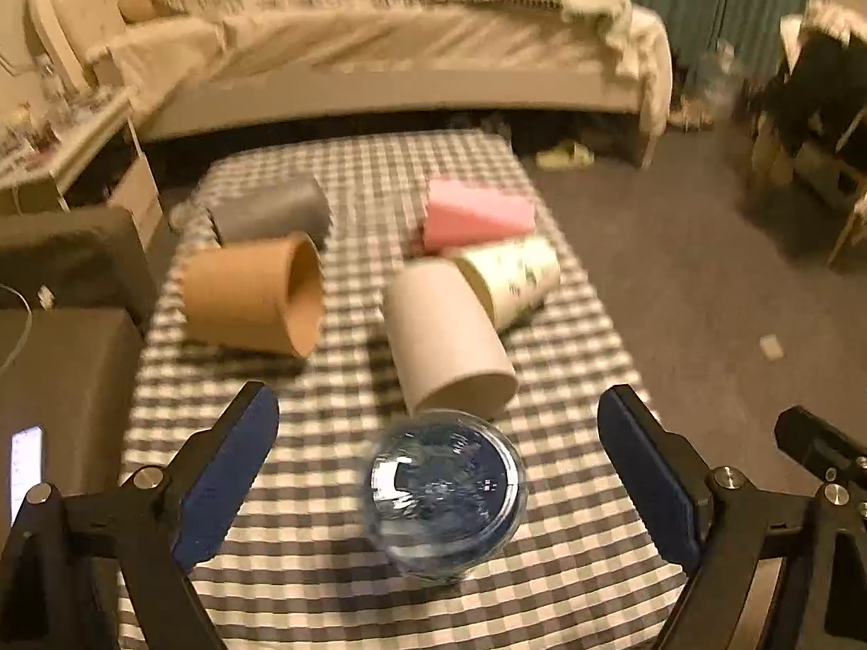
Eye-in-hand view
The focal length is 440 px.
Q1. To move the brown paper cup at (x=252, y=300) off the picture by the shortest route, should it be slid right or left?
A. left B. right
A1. A.

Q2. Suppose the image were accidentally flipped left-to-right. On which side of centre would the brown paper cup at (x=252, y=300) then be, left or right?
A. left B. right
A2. B.

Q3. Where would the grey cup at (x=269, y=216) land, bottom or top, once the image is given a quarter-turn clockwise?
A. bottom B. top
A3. B.

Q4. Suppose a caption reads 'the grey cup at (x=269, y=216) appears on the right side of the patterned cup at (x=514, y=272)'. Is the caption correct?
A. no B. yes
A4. A.

